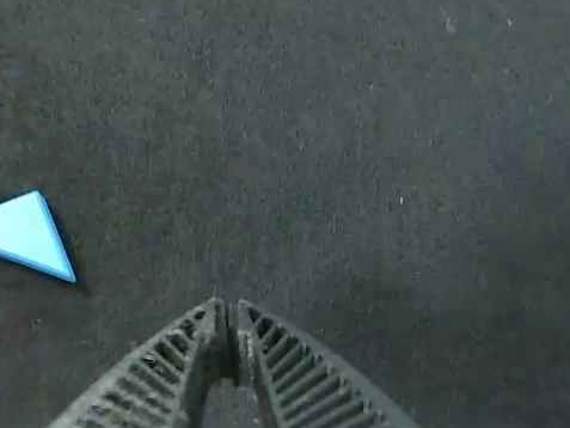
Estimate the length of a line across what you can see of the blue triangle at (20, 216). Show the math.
Real size ≈ 2.4 cm
Edges: (5, 259), (29, 192)
Size in the image = √((29 − 5)² + (259 − 192)²) = 71 px
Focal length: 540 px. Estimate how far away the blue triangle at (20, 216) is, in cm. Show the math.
Distance from the camera = focal length × real size / size in the image = 540 × 2.4 / 71 = 18.3 cm
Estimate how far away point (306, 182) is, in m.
0.203
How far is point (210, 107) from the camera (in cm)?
21.1
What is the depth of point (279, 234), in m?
0.195
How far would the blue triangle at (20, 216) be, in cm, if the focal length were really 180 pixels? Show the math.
Distance from the camera = focal length × real size / size in the image = 180 × 2.4 / 71 = 6.1 cm
